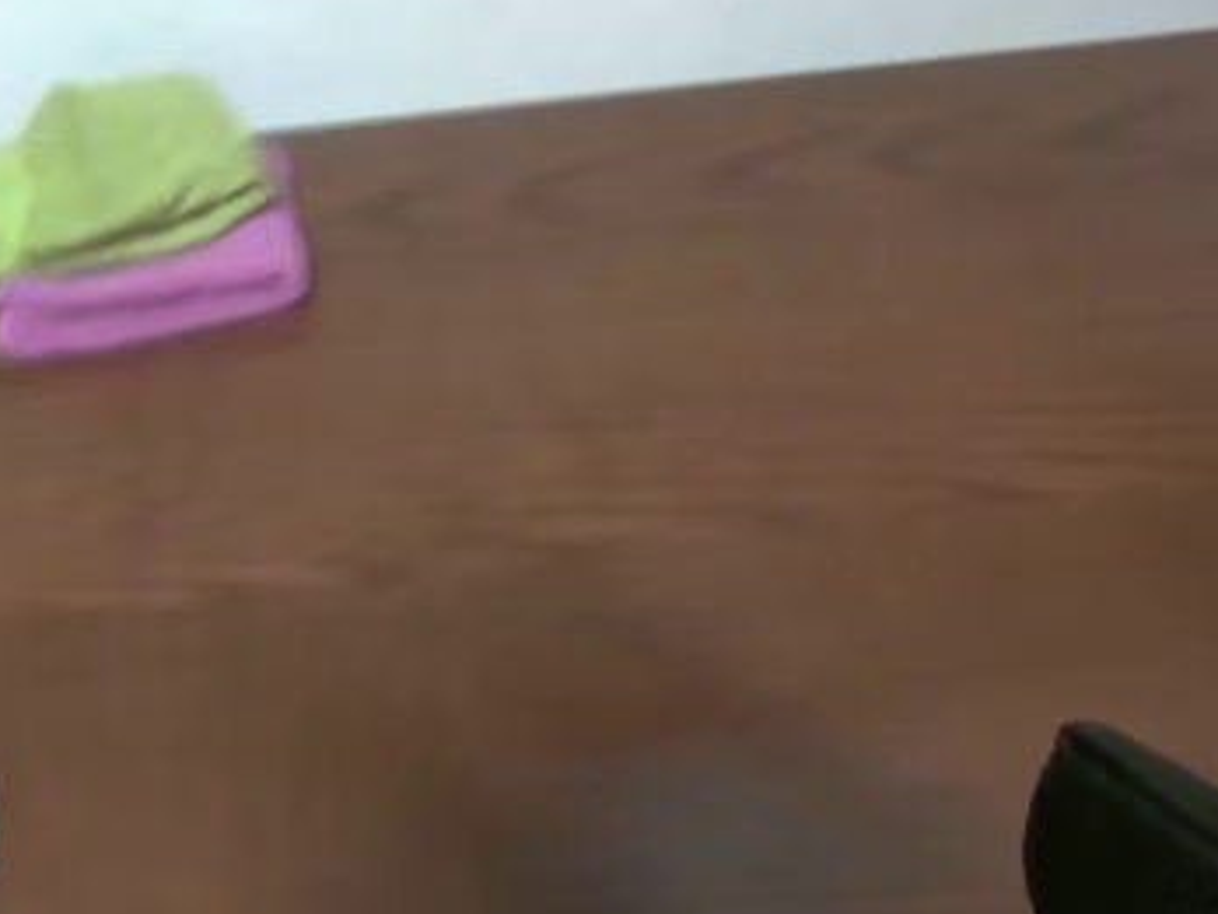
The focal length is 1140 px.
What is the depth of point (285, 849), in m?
0.371
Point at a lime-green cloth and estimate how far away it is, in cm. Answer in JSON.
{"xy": [127, 176], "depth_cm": 57.4}
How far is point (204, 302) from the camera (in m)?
0.565
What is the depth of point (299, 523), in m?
0.474
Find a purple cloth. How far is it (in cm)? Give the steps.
Location: (236, 278)
Opposite edges: (22, 359), (295, 216)
Apparent size = √((295 - 22)² + (359 - 216)²) = 308 px
True size ≈ 15.0 cm
Distance from the camera = focal length × true size / apparent size = 1140 × 15.0 / 308 = 55.5 cm
